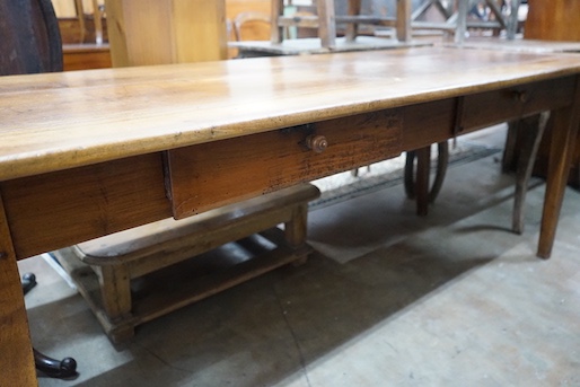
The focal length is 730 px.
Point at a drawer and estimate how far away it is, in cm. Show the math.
Pixel: (275, 159)
Opposite edges: (167, 186), (400, 130)
Size in the image = √((400 − 167)² + (186 − 130)²) = 240 px
Physical size ≈ 48.6 cm
Distance from the camera = focal length × physical size ÷ size in the image = 730 × 48.6 ÷ 240 = 147.8 cm
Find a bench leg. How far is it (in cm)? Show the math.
Pixel: (116, 300)
Opposite edges: (111, 265), (122, 341)
Size in the image = √((122 − 111)² + (341 − 265)²) = 77 px
Physical size ≈ 20.6 cm
Distance from the camera = focal length × physical size ÷ size in the image = 730 × 20.6 ÷ 77 = 195.3 cm
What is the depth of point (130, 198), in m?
1.357
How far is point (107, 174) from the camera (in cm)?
132.6
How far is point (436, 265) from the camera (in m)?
2.422
